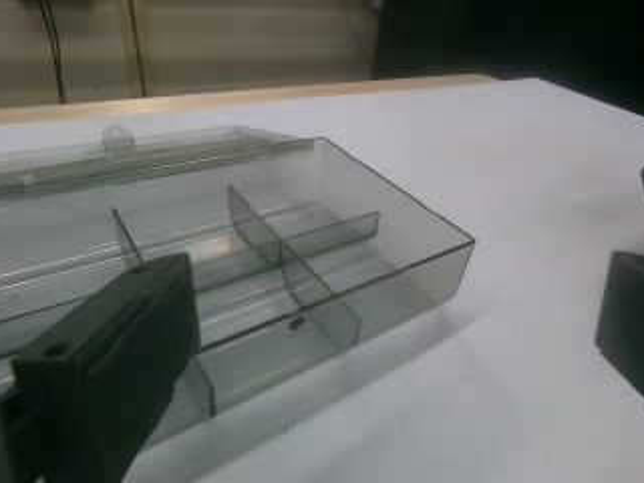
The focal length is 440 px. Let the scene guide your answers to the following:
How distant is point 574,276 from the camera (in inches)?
9.66

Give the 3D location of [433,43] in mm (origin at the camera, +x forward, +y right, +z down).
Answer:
(1310, 344, -606)

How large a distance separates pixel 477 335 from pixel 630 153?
347 millimetres

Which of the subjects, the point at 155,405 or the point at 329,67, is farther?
the point at 329,67

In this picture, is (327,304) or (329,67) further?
(329,67)

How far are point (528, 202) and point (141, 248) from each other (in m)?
0.261

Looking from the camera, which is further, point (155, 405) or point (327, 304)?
point (327, 304)

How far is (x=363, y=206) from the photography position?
0.245m

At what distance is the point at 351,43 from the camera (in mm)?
1634

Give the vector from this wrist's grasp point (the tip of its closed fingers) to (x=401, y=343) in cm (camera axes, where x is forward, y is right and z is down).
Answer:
(8.1, 1.8, 3.8)

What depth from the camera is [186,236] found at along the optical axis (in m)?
0.239

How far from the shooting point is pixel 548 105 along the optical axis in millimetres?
526

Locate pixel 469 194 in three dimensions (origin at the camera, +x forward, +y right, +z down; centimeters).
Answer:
(31.7, 11.0, -3.5)

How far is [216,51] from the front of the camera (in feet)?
4.639

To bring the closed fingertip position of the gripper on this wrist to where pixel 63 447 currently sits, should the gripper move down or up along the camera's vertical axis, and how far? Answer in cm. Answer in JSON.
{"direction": "down", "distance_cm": 2.0}

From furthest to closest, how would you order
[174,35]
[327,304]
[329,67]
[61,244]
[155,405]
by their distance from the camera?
[329,67] > [174,35] > [61,244] > [327,304] > [155,405]

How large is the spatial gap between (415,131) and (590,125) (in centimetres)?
23.6

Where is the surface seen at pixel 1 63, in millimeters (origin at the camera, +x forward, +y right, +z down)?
(1160, -806, -450)

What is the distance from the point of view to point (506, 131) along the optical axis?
435 mm

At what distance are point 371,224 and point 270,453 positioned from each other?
4.96 inches

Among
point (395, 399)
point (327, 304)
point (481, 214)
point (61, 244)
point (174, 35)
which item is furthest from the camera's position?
point (174, 35)

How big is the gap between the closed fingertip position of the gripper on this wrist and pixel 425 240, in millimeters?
103

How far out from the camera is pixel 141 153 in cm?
31.7

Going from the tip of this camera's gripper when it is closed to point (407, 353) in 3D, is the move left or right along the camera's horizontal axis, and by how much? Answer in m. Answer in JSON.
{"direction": "right", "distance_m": 0.020}

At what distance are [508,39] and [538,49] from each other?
4.22 inches

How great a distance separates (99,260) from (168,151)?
0.420 feet

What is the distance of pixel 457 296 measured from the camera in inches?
8.78
